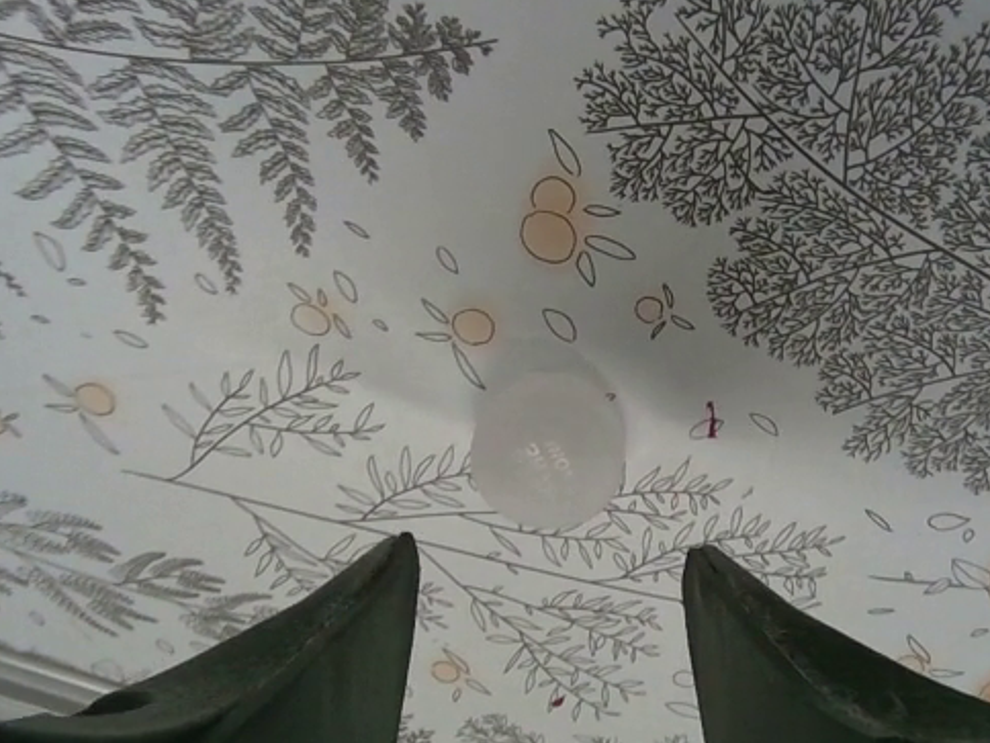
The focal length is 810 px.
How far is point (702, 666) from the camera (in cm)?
13.0
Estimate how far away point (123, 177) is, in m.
0.155
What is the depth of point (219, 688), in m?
0.079
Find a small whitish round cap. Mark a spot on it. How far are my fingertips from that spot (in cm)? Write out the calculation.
Where the fingertips would meet: at (548, 557), depth ≈ 14.9 cm
Small whitish round cap: at (547, 443), depth ≈ 17.6 cm
Ahead = object depth - fingertip depth = 17.6 - 14.9 = 2.7 cm
Right of the fingertips ≈ -0.1 cm
Down from the fingertips ≈ -2.1 cm
Total distance = √(ahead² + right² + down²) = √(2.7² + (-0.1)² + (-2.1)²) = 3.4 cm
